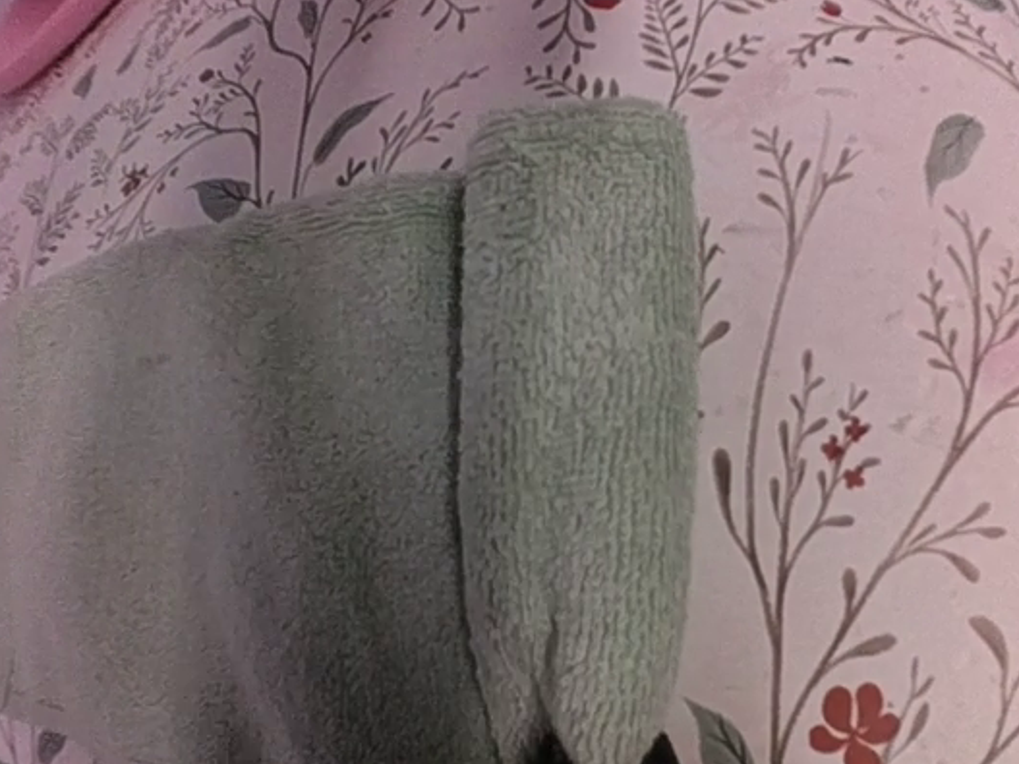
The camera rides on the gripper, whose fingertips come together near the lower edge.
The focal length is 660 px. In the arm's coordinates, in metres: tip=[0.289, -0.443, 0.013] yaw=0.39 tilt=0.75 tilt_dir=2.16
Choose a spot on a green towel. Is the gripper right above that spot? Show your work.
Green towel: pixel (345, 457)
Spot straight below the gripper: (606, 757)
Gap right in the picture ≈ -0.049 m
Gap up in the picture ≈ 0.050 m
Picture right, in the arm's axes = (cos(yaw), sin(yaw)) = (cos(0.39), sin(0.39)) = (0.925, 0.380)
Picture up, in the arm's axes = (-sin(yaw), cos(yaw)) = (-0.380, 0.925)
Move = gap right · picture right + gap up · picture up = -0.049 · (0.925, 0.380) + 0.050 · (-0.380, 0.925) = (-0.064, 0.028) m
New position = tip + move = (0.289, -0.443) + (-0.064, 0.028) = (0.225, -0.415) m
Length of the move = √((-0.064)² + 0.028²) = 0.070 m
Lined up (within 0.02 m)? 0.070 ≥ 0.02, so no
